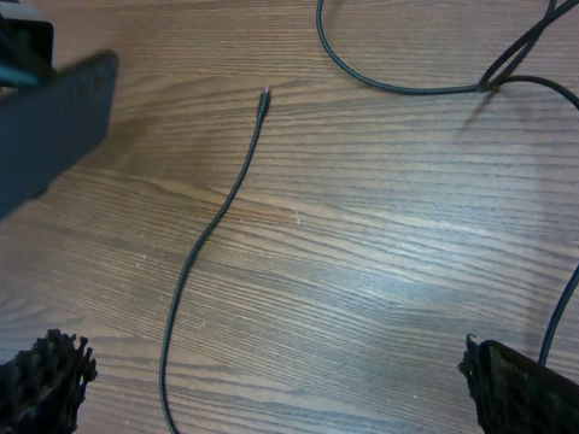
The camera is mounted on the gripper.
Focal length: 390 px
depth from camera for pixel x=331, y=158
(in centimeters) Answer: 36 centimeters
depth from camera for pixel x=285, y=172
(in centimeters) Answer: 37 centimeters
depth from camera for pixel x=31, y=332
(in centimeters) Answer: 44 centimeters
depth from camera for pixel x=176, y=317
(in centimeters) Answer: 38 centimeters
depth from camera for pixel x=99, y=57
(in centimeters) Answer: 25 centimeters
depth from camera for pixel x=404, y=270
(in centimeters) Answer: 33 centimeters
